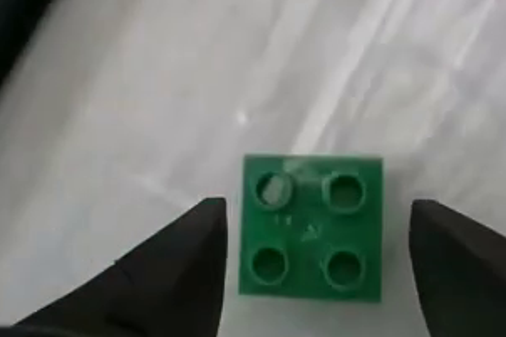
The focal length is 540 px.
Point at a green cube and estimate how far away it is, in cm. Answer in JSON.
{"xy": [312, 195], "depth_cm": 11.9}
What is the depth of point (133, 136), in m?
0.152
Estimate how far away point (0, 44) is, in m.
0.155
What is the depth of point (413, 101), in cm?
13.9
